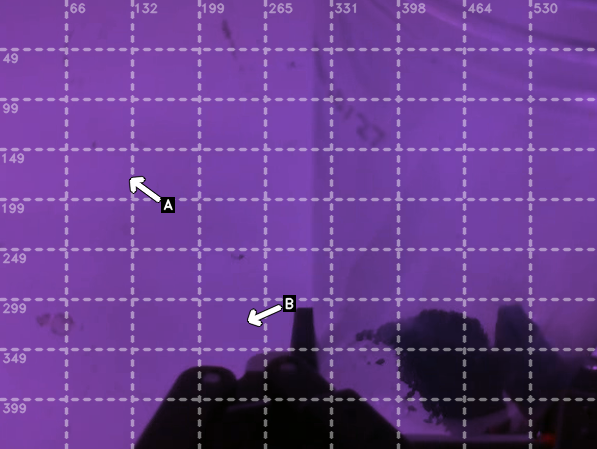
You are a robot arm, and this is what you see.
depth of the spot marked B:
34.8 centimeters
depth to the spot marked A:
39.8 centimeters
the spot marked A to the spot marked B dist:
12.2 centimeters
